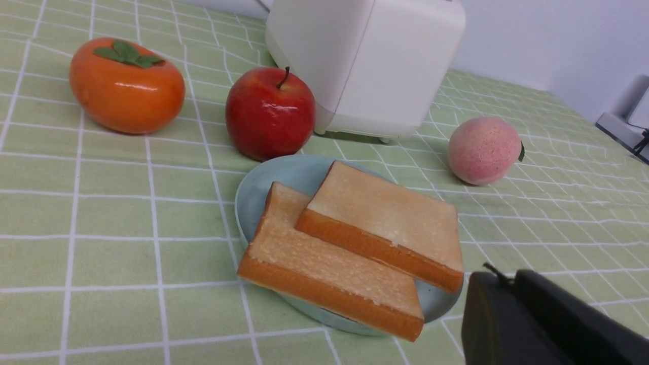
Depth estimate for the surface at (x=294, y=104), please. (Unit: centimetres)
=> 37.5 centimetres.
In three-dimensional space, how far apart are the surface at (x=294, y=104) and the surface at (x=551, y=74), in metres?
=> 0.802 metres.
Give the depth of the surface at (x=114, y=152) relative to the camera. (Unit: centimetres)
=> 35.1 centimetres.
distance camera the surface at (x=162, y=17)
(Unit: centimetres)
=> 59.0 centimetres.
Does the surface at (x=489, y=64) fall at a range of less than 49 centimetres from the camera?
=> Nope.
